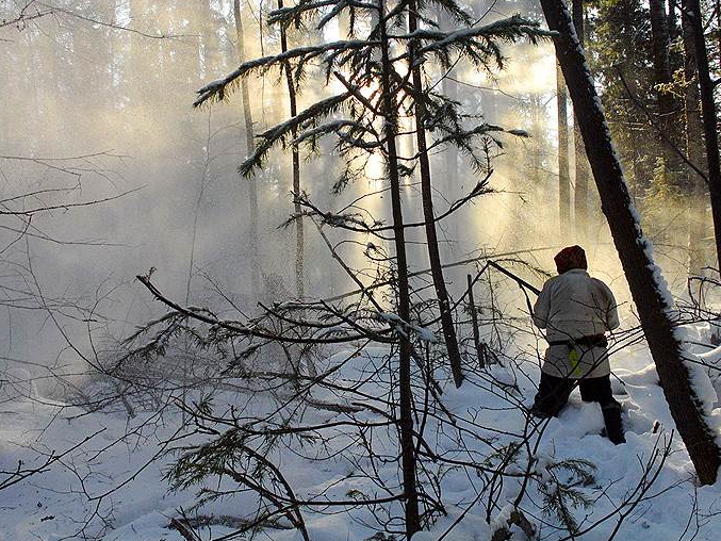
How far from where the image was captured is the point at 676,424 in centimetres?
357

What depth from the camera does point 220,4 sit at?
25787 mm

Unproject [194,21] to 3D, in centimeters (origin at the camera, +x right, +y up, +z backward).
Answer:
(-814, 1224, -2643)

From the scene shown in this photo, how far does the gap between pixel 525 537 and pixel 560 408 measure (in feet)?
7.46

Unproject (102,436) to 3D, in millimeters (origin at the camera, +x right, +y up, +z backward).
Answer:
(-3335, -2152, -6972)

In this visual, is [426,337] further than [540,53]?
No

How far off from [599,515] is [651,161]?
1800 centimetres

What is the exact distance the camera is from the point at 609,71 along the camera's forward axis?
52.4 ft

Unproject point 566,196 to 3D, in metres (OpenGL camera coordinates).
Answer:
(6.24, 2.24, -15.64)

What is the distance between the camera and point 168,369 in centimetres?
1026

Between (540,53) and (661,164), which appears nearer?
(661,164)

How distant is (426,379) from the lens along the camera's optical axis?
6.84ft

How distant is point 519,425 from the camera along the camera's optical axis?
4903 mm

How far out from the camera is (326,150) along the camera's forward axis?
36722 mm

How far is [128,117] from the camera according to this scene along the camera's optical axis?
29662 millimetres

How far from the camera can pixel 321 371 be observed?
8.92 m

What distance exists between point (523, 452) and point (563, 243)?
11.5 meters

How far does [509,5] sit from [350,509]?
35115 millimetres

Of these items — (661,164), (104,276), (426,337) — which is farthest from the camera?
(104,276)

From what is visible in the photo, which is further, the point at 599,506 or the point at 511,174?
the point at 511,174

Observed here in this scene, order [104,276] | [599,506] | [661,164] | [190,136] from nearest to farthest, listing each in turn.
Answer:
[599,506] < [661,164] < [104,276] < [190,136]

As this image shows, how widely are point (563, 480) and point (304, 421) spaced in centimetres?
352

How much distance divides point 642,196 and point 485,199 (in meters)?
17.2
